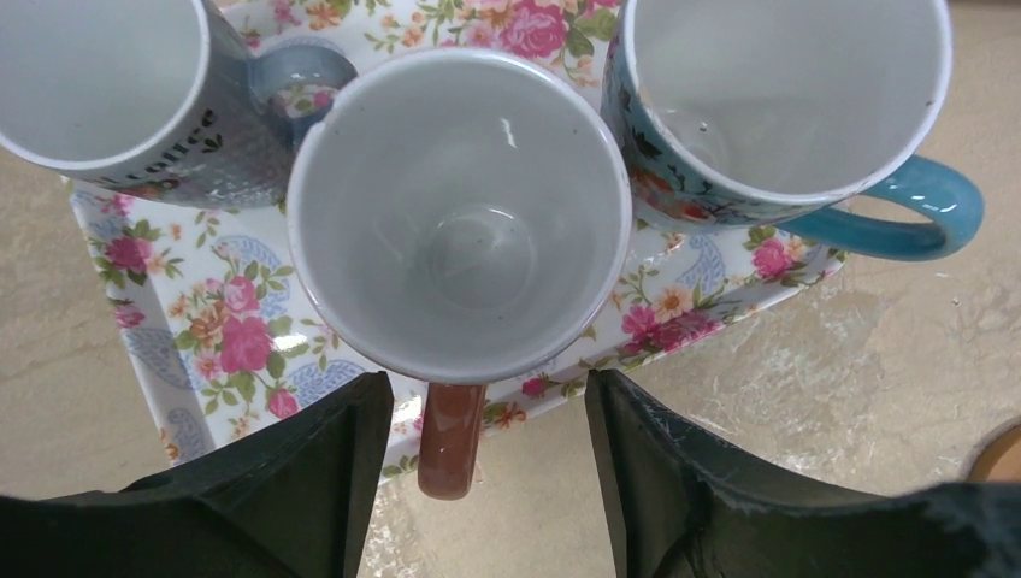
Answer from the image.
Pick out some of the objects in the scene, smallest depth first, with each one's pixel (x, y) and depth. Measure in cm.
teal floral mug: [806, 118]; 16.8 cm
floral tray: [220, 335]; 22.3 cm

